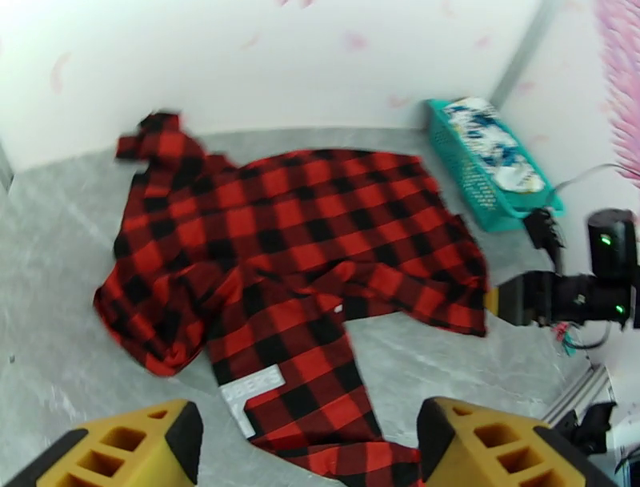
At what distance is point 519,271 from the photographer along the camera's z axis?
1.924 ft

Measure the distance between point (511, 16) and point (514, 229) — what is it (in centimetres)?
51.5

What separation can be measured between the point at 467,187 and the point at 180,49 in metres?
0.610

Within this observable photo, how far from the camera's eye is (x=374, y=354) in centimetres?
43.4

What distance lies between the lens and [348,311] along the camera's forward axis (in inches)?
17.72

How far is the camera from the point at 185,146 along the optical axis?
1.644 ft

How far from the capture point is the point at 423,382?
424mm

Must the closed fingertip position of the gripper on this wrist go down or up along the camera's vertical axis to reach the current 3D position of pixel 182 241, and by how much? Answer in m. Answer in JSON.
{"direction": "up", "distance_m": 0.061}

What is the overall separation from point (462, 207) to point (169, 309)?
582 mm

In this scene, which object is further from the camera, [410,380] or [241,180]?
[241,180]

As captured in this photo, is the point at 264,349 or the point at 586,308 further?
the point at 264,349

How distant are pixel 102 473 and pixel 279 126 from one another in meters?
0.676

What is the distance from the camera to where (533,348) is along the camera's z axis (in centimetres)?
49.4

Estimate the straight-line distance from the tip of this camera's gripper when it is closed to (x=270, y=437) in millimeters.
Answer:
311

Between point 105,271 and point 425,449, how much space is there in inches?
18.11

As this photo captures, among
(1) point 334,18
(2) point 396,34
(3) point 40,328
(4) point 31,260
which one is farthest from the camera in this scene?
(2) point 396,34

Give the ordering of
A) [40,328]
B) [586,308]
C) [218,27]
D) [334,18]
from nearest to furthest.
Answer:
[586,308] < [40,328] < [218,27] < [334,18]

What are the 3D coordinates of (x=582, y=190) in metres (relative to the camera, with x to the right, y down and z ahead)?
(0.639, -0.143, 0.574)

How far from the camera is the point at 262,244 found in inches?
19.04

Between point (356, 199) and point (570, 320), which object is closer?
point (570, 320)

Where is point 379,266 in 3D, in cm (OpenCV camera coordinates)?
(9.8, 2.2, 47.6)

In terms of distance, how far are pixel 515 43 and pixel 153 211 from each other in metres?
0.890

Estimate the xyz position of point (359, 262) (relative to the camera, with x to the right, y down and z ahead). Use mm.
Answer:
(72, 17, 501)

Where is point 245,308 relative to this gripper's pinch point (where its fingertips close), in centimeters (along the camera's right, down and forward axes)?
(-8.0, 2.0, 30.0)

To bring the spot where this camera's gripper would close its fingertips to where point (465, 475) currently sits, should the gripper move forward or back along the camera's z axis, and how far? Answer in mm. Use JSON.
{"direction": "back", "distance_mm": 33}

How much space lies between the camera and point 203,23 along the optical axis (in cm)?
42.0

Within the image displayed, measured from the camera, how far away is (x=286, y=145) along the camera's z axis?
0.620 metres
